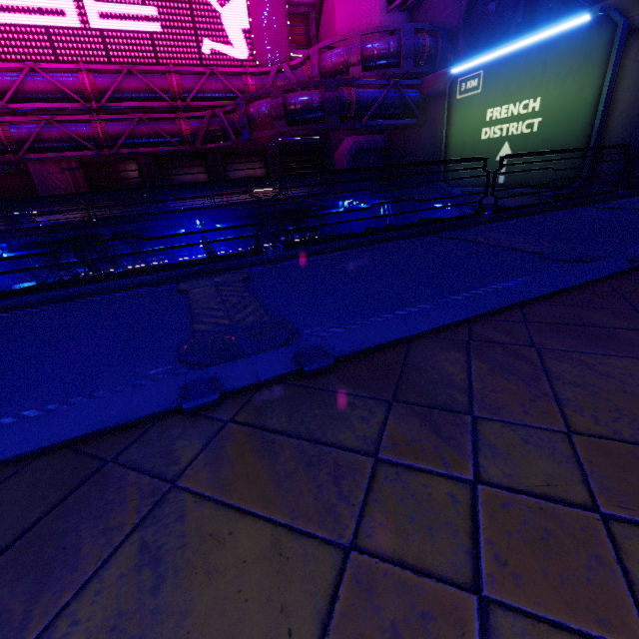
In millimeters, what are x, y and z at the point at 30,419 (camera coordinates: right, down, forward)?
(-1813, 629, 2004)

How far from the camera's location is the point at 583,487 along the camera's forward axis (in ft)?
4.42

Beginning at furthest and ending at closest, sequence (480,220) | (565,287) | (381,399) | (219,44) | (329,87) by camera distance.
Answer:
(219,44)
(329,87)
(480,220)
(565,287)
(381,399)

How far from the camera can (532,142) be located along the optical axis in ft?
44.8

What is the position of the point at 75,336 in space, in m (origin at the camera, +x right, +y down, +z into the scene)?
(-2.65, 0.19, 3.47)

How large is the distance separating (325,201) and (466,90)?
868 cm

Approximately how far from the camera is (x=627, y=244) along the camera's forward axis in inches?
195

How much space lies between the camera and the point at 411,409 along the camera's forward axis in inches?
73.2

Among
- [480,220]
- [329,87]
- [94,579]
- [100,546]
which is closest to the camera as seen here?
[94,579]

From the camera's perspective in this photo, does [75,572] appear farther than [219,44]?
No

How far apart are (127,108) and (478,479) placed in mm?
28620

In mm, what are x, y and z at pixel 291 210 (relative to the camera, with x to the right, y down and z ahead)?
(-1478, -5678, 16594)

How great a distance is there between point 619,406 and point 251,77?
92.8 feet

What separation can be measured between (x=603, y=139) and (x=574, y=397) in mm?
15459

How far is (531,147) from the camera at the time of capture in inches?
541

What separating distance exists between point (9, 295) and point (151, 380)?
149 inches

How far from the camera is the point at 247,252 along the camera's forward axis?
5.70 metres

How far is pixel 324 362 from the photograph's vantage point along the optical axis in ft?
7.49

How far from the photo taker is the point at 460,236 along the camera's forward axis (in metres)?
6.30

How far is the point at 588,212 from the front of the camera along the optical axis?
25.2 feet

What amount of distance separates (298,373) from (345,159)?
76.5ft

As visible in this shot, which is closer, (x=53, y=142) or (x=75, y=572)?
(x=75, y=572)

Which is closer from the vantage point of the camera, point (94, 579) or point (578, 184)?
point (94, 579)
